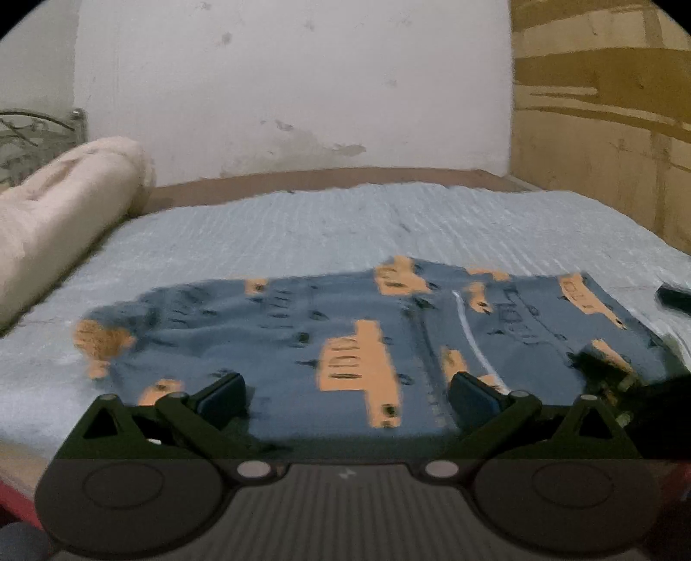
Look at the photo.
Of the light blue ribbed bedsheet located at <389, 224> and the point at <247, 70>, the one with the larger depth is the point at <247, 70>.
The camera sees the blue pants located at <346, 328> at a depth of 0.239 m.
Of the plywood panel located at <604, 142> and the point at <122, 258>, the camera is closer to the point at <122, 258>.
